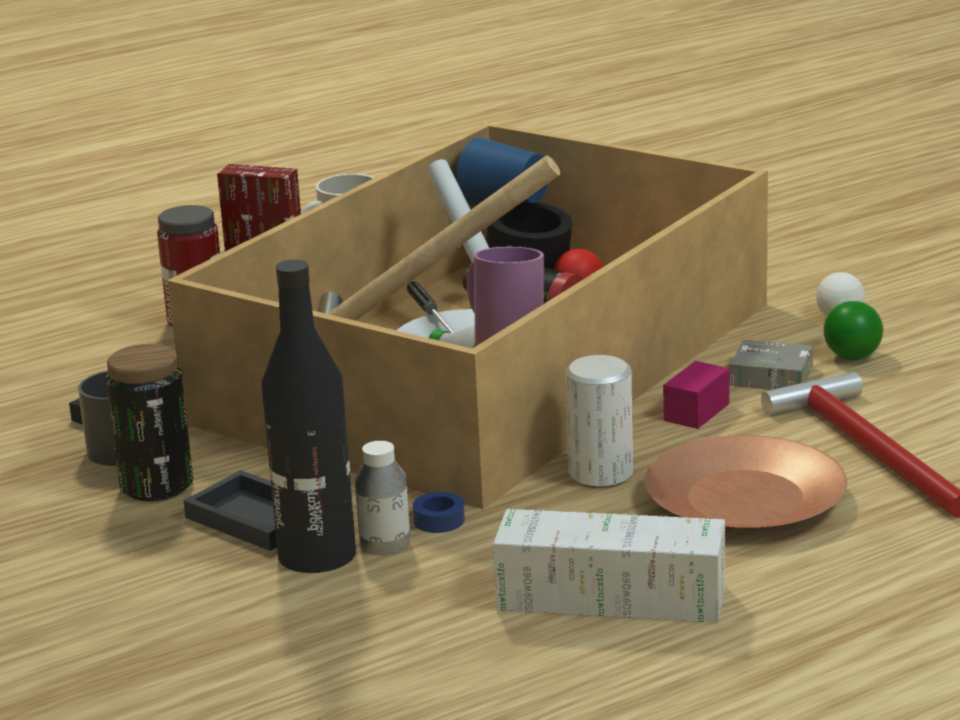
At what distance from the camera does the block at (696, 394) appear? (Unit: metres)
2.34 metres

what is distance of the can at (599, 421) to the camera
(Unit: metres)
2.21 metres

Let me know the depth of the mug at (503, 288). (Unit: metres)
2.28 metres

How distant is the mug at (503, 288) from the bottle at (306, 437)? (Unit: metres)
0.33 metres

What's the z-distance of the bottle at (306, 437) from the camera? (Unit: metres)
2.05 metres

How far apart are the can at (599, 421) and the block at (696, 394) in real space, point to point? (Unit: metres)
0.17 metres

